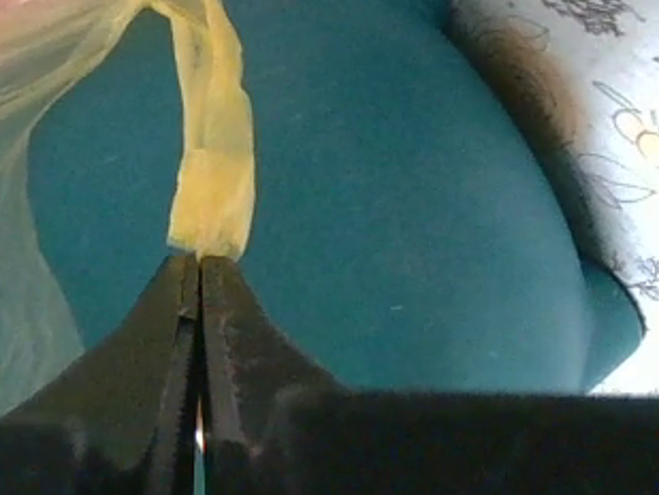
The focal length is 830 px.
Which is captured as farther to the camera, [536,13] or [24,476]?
[536,13]

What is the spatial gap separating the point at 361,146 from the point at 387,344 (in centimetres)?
4.6

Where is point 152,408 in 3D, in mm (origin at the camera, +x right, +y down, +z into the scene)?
(-17, 15, 80)

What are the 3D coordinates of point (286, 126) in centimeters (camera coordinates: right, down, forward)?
(-1.0, -2.9, 19.7)

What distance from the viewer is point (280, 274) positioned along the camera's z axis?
193mm

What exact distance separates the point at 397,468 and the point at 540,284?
0.629 ft

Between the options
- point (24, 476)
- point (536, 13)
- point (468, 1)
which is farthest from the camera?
point (468, 1)

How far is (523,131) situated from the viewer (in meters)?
0.247

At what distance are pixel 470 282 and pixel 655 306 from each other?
0.067 meters

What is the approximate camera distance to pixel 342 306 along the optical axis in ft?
0.629

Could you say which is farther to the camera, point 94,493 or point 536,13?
point 536,13

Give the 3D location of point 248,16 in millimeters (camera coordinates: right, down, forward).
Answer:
(-21, -60, 210)

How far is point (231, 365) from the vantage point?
0.093 meters

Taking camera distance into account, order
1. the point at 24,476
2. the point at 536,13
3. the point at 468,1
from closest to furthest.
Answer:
the point at 24,476 → the point at 536,13 → the point at 468,1

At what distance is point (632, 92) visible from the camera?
19.6 centimetres

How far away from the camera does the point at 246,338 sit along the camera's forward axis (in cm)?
10.2

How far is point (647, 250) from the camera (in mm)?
230

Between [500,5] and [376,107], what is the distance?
45 mm

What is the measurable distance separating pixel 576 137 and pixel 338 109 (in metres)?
0.066

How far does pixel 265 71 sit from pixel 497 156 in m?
0.064

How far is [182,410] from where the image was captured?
8.3 cm

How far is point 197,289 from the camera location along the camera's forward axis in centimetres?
12.2
